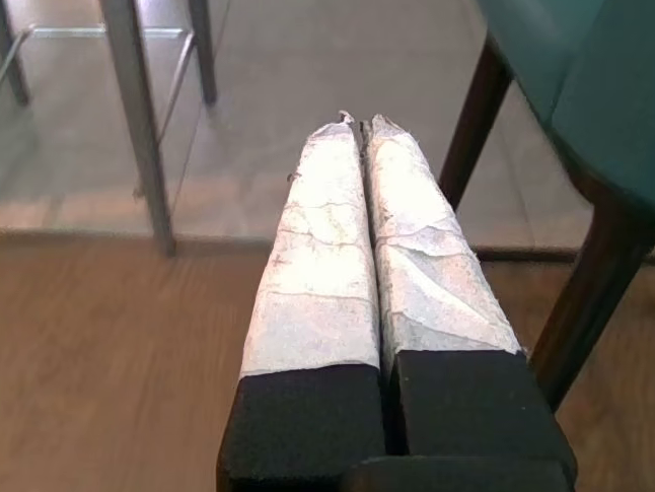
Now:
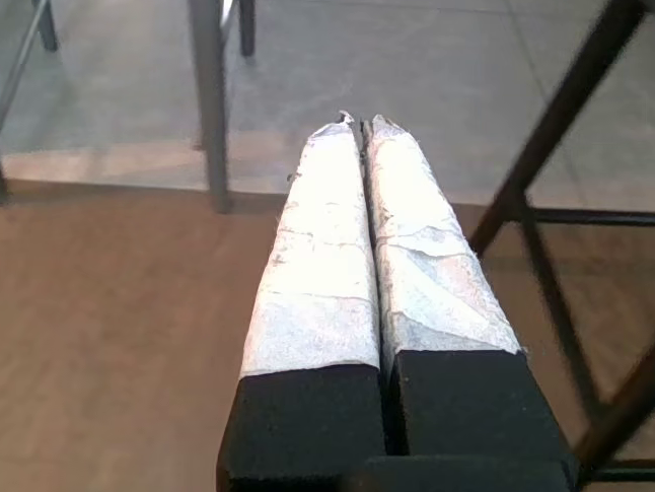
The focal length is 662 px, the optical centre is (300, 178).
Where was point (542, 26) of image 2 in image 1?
hidden
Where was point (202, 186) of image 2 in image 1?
[149, 231]
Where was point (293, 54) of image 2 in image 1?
[255, 102]
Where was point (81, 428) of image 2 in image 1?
[8, 470]
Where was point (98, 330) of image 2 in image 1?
[36, 373]
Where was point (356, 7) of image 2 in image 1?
[321, 55]
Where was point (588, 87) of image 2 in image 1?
[483, 128]
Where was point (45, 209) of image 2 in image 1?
out of view
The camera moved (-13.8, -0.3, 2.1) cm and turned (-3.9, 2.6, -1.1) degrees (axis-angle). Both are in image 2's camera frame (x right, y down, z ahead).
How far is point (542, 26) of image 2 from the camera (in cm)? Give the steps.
Same point in image 1: hidden, so can't triangulate
Estimated depth: about 146.3 cm
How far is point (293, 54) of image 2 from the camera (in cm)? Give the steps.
Same point in image 1: (255, 102)
Lens distortion: small
Corrected for the turn = (255, 102) rotated by (3.9, -2.6, 1.1) degrees = (226, 54)
Disparity in x = 226 - 293 = -67 px
Pixels from centre = 226 - 300 = -74 px
Depth = (focal length * move right - pixels from centre * move ahead) / disparity = (662 * (-13.8) - (-74) * 2.1) / (-67) = (-9135.6 - (-155.4)) / (-67) = -8980.2 / (-67) = 134.0 cm
